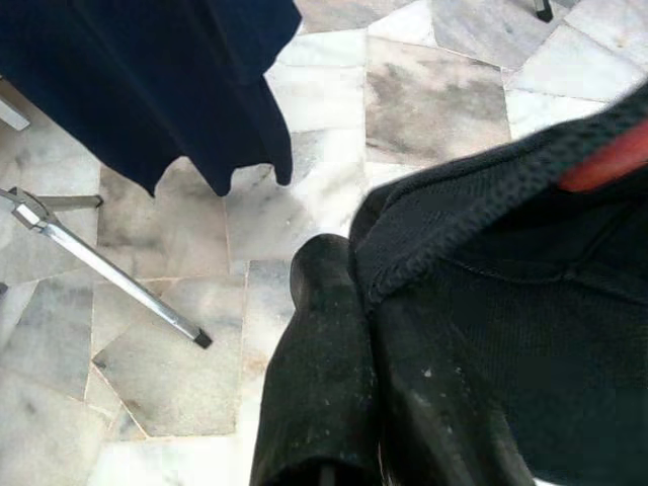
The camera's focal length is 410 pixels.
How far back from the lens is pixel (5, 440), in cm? 80.2
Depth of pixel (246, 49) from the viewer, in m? 0.432
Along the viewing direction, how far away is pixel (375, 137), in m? 0.940
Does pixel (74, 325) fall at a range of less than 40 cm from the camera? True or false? False.
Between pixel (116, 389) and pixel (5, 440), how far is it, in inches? 9.3
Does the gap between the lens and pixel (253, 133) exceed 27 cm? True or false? True.
